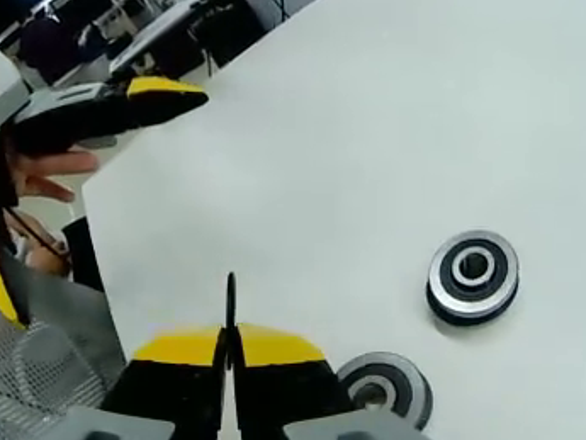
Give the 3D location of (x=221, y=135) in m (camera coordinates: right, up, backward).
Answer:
(-0.077, 0.093, -0.380)

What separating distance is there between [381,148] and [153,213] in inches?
8.62

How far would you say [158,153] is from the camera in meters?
0.426

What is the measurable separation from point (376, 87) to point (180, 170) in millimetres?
215

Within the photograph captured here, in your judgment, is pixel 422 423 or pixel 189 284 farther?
pixel 189 284

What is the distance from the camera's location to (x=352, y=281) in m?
0.190

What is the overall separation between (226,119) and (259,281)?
0.244 metres

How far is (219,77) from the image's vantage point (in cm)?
52.4

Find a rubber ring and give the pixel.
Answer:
(231,296)

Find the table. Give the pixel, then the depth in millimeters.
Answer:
(508,63), 236 millimeters

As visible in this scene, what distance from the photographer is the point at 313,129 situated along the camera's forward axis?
30.5cm

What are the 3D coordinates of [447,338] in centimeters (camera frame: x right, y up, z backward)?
(7.1, -5.5, -14.6)

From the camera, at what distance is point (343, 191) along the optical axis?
23.9 centimetres

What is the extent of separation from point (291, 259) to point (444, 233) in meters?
0.092

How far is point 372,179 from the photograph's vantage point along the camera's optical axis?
234 millimetres

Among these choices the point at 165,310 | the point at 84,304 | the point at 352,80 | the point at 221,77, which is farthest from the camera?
the point at 221,77

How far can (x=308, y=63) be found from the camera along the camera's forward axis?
405 millimetres

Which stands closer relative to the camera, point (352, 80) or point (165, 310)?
point (165, 310)

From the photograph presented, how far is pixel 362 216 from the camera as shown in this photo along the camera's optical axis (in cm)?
21.7
